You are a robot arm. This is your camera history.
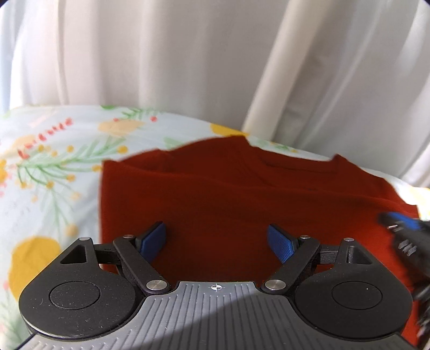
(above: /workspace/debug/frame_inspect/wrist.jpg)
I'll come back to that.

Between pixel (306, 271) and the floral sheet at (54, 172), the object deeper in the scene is the floral sheet at (54, 172).
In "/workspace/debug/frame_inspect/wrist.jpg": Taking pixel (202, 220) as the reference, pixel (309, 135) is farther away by 0.186 meters.
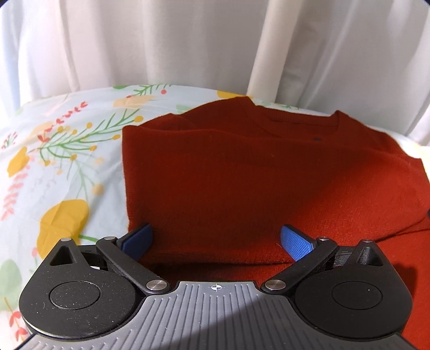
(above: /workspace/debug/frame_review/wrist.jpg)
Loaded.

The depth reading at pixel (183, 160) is 0.199 meters.
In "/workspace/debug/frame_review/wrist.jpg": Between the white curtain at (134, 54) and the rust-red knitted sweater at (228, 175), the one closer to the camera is the rust-red knitted sweater.
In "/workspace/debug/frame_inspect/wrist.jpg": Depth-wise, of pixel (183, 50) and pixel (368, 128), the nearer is pixel (183, 50).
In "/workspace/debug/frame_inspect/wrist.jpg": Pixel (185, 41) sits 0.251 meters from the camera.
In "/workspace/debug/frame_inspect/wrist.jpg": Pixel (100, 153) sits 0.231 meters from the camera.
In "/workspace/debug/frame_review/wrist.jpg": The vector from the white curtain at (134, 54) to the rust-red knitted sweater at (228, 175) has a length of 0.312 meters.
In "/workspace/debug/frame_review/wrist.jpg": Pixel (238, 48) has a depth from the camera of 0.295 meters.
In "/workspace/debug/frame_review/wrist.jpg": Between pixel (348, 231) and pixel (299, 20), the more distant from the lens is pixel (299, 20).
